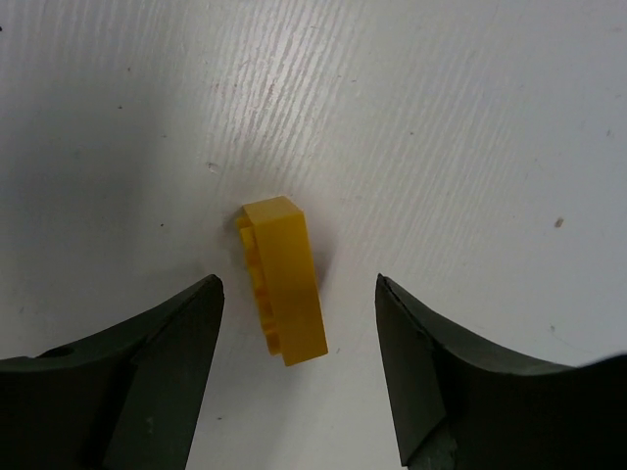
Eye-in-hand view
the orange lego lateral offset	left: 0.005 m
